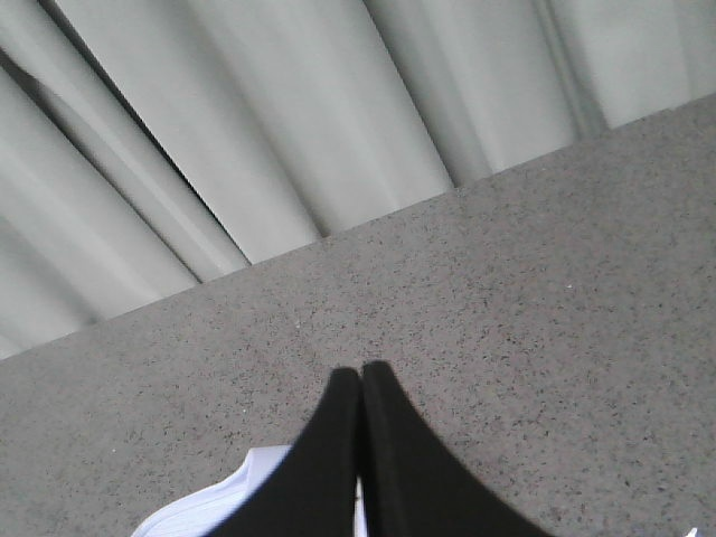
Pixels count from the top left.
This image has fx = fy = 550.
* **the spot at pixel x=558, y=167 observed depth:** 0.56 metres.
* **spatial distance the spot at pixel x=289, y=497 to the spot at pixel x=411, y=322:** 0.41 metres.
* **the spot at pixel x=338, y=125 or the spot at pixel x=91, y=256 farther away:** The spot at pixel x=91, y=256.
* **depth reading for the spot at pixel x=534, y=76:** 0.55 metres.
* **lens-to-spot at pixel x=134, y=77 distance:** 0.54 metres.
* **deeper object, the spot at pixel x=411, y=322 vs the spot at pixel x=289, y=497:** The spot at pixel x=411, y=322.
